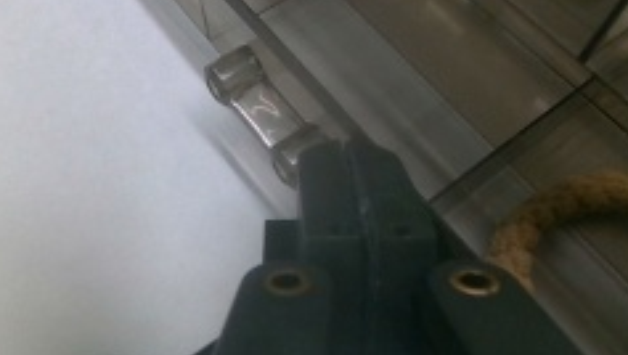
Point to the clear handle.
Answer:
[263, 112]

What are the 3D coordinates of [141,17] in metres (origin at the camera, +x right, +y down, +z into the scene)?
(-0.048, -0.044, 0.155)

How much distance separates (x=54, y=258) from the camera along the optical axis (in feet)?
0.411

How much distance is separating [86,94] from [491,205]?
0.101m

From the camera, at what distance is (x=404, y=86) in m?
0.146

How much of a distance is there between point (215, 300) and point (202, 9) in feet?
0.227

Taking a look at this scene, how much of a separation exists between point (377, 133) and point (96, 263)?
7.1cm

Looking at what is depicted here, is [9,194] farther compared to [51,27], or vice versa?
[51,27]

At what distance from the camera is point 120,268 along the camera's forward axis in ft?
0.409

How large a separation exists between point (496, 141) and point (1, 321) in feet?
0.384

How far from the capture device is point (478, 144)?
0.456 ft

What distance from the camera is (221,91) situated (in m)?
0.106

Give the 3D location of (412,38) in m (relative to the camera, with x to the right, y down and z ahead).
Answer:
(0.026, -0.037, 0.150)

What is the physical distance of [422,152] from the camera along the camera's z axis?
138 mm

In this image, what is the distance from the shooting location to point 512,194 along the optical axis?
128mm

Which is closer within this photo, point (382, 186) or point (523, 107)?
point (382, 186)

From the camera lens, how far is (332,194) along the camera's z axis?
0.083 m

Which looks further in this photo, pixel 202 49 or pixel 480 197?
pixel 202 49
